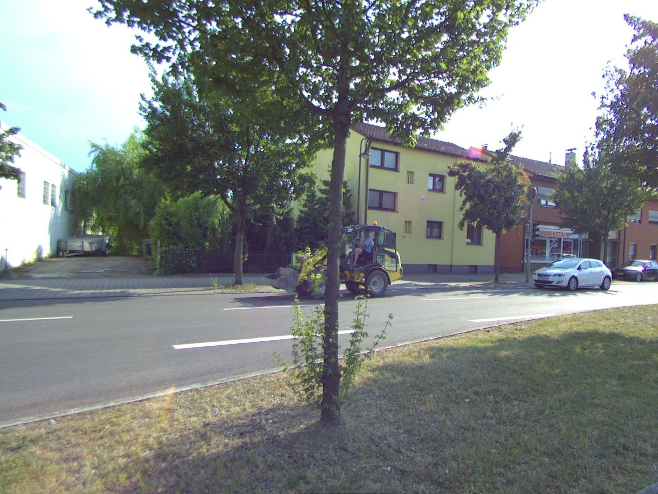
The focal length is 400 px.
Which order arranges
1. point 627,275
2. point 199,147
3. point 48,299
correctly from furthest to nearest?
point 627,275 > point 199,147 > point 48,299

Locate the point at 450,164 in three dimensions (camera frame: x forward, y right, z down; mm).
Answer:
(20556, 6275, -4101)

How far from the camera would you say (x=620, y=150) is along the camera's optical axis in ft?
29.5

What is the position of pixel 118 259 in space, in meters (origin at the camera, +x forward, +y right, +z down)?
(20.43, -10.26, 0.59)

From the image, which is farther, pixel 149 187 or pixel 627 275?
pixel 627 275

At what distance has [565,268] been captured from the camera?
17861 mm

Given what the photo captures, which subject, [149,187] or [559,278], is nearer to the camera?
[559,278]

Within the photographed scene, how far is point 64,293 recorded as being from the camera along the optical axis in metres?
11.7

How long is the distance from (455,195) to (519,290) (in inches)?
410

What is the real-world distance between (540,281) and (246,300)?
1419cm

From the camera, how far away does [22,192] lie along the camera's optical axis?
1719 centimetres

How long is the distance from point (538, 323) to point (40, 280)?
14856 millimetres

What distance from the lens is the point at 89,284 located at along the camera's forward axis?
13.6 m

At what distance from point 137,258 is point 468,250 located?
63.4 ft

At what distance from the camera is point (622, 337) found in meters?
6.61

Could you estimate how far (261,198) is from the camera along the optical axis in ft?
48.8

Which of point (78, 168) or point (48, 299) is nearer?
point (48, 299)

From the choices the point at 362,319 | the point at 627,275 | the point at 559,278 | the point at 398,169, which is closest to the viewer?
the point at 362,319

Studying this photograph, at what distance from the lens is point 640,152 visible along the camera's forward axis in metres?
8.08

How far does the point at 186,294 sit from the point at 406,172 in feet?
50.2

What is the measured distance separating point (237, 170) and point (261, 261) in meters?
5.27

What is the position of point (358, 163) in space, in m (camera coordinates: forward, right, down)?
(21.97, 1.63, -4.37)

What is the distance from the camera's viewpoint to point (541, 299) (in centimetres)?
1268
